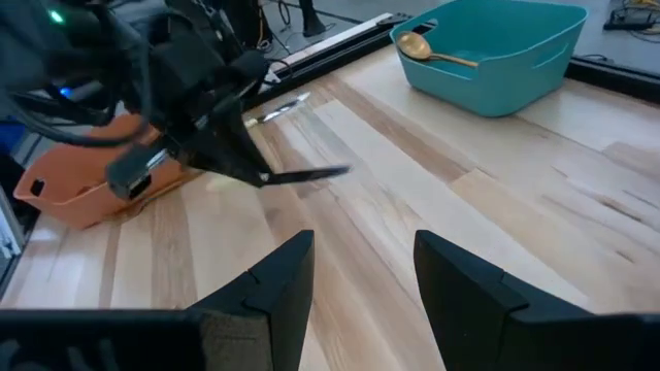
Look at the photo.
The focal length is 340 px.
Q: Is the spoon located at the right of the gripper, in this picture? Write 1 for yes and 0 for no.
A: 1
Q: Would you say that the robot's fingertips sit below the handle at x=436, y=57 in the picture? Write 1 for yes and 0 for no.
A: 1.
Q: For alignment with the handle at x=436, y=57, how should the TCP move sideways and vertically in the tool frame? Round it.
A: Right 13 cm, then up 6 cm.
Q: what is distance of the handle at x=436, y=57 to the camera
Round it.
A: ~46 cm.
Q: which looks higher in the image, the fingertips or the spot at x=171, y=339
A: The fingertips.
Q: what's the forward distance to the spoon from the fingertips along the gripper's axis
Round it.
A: ~40 cm.
